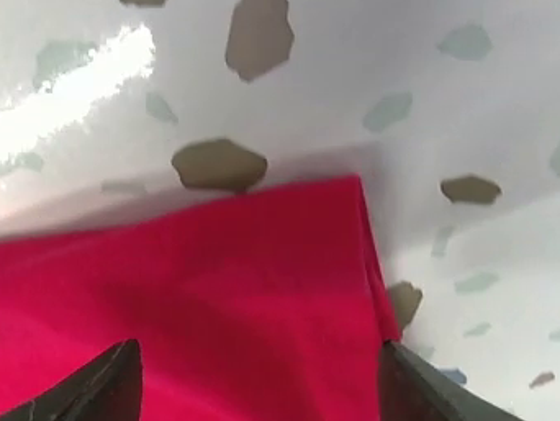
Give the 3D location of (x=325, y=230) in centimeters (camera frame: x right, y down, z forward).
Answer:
(1.1, 0.5, 15.4)

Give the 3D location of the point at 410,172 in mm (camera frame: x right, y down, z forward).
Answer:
(29, -8, 147)

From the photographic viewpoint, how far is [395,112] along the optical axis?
138mm

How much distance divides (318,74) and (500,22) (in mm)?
35

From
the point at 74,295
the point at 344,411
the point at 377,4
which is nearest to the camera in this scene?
the point at 377,4

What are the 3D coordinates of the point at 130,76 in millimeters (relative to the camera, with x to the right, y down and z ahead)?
(-31, -27, 134)

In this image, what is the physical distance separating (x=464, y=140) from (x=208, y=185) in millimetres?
58

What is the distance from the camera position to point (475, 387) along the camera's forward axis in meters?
0.202

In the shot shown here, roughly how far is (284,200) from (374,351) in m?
0.056

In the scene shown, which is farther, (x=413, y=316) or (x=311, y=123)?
(x=413, y=316)

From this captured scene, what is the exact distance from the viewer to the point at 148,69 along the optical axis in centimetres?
13.3

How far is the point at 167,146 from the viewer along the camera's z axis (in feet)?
0.477

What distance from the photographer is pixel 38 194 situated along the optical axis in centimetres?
15.6

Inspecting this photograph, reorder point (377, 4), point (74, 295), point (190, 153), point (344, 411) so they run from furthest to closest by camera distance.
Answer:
point (344, 411) > point (74, 295) > point (190, 153) > point (377, 4)

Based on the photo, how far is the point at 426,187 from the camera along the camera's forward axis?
0.493ft

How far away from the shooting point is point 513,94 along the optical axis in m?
0.134

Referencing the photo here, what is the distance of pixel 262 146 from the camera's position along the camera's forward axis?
14.4 centimetres

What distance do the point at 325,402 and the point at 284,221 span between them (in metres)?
0.065

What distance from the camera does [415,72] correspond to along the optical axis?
13.1cm

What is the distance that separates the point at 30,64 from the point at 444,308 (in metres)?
0.120

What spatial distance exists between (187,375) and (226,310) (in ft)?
0.087

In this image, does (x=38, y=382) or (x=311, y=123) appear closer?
(x=311, y=123)
